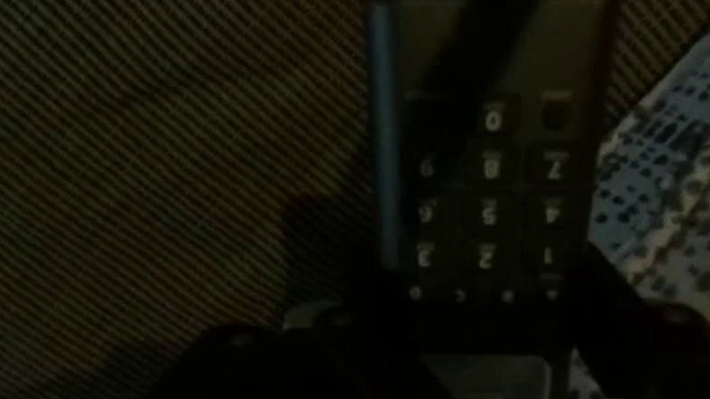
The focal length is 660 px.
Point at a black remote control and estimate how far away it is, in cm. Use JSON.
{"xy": [489, 63], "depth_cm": 12.8}
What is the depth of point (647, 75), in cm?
29.0
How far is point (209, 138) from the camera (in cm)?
31.4
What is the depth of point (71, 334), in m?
0.346
